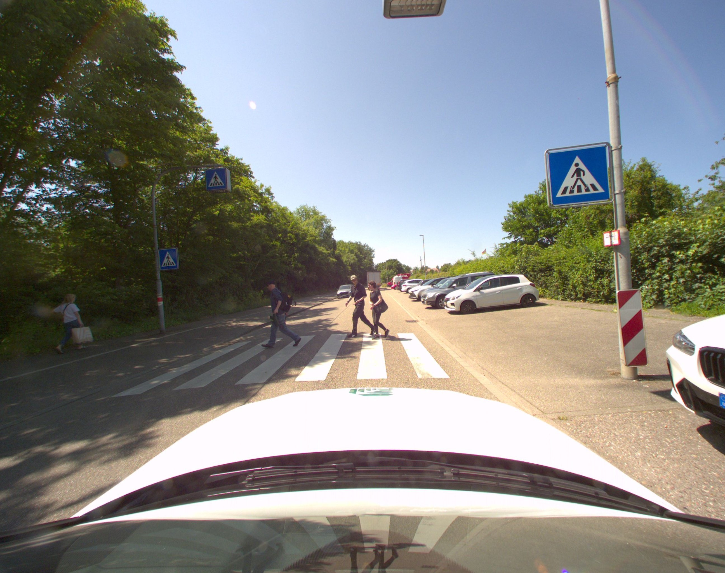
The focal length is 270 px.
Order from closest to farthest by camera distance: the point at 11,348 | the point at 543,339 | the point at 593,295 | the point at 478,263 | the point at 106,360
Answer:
the point at 543,339, the point at 106,360, the point at 11,348, the point at 593,295, the point at 478,263

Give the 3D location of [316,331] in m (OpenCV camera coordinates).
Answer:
(-1.72, 1.54, 9.09)

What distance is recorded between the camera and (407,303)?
759 inches

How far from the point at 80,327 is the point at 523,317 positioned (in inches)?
527

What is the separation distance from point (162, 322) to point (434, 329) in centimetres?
1155

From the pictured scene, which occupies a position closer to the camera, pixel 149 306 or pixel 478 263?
pixel 149 306

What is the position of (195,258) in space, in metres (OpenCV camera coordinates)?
(-10.13, -1.53, 15.96)

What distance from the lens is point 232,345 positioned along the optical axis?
26.1ft

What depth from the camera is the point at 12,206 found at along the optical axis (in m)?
6.87

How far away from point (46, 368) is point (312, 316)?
896 centimetres

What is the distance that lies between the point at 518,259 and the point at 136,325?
18303 mm

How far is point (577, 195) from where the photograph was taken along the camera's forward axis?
3.77 m

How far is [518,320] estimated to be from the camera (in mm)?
8519

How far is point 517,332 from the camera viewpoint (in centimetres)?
704

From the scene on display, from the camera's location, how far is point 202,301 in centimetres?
1625

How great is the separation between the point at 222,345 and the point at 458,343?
6.85 metres

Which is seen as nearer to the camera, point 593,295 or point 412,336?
point 412,336

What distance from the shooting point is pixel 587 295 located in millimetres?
10760

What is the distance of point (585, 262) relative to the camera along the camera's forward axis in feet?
33.5

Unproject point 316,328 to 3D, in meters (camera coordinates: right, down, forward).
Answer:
(-1.87, 1.56, 9.91)

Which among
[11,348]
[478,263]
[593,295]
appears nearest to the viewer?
[11,348]

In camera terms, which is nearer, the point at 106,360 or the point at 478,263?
the point at 106,360

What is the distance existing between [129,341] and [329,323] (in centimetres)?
653
